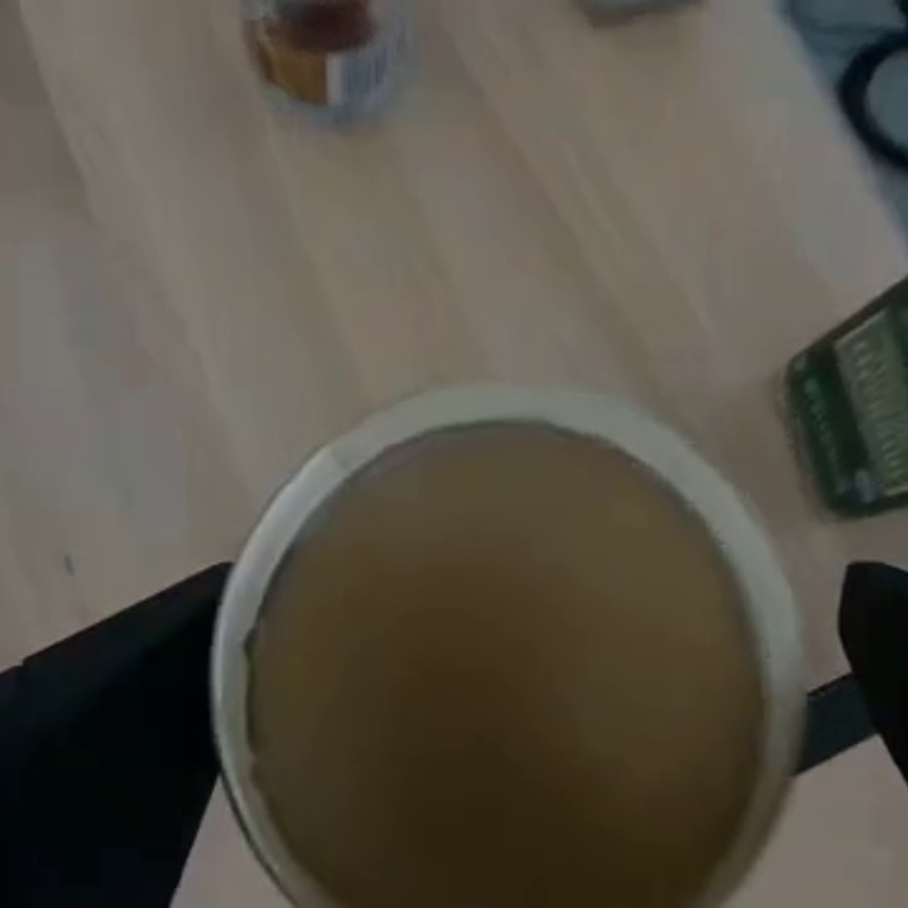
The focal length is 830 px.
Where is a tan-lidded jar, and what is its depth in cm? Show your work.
Position in the image: (515, 662)
Opposite edges: (213, 646), (800, 646)
Span in the image = 800 − 213 = 587 px
Real span ≈ 5.9 cm
Depth = focal length × real span / span in the image = 830 × 5.9 / 587 = 8.3 cm
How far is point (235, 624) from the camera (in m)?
0.081
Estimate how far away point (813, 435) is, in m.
0.199
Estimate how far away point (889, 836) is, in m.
0.316
